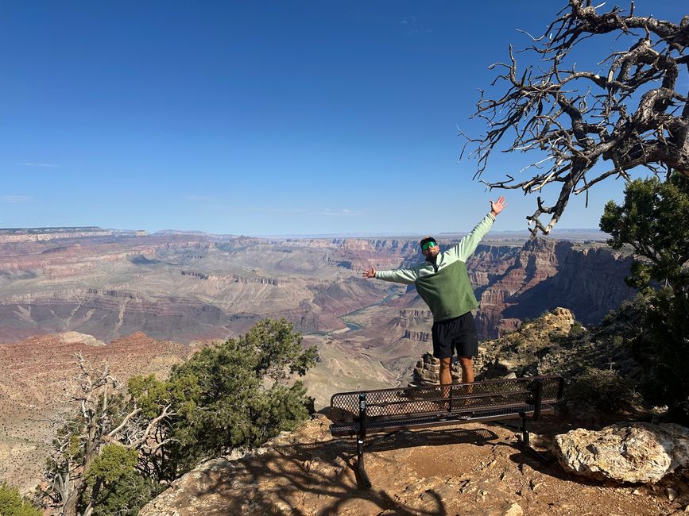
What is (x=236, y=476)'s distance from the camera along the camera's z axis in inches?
258

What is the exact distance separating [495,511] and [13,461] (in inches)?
2161

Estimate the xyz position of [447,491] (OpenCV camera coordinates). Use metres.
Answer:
(1.40, 3.17, 4.84)

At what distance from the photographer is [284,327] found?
2442cm

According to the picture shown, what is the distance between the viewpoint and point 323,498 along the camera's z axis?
5355 millimetres

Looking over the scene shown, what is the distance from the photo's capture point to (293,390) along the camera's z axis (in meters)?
20.6

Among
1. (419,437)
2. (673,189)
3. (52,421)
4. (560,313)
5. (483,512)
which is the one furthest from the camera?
(560,313)

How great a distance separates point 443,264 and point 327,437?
16.6 feet

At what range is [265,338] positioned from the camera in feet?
78.4

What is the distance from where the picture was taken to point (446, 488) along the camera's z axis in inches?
193

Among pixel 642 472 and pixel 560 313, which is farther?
pixel 560 313

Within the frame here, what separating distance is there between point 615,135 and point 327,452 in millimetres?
7086

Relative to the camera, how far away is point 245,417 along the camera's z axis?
18500 mm

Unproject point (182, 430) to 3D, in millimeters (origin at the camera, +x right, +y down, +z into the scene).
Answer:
(-7640, 8145, 16875)

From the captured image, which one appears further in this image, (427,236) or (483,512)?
(427,236)

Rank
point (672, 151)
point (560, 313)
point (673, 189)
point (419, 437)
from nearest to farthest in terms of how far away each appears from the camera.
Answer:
point (672, 151) < point (419, 437) < point (673, 189) < point (560, 313)

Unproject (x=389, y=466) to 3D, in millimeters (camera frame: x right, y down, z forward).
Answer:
(717, 3363, 5773)

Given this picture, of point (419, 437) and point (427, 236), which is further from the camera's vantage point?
point (419, 437)

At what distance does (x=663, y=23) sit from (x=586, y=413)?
7037mm

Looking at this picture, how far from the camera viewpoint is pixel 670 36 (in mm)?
5430

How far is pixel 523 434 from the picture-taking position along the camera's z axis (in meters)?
5.81

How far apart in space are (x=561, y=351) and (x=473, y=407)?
61.0 feet

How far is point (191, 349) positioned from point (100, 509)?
6596cm
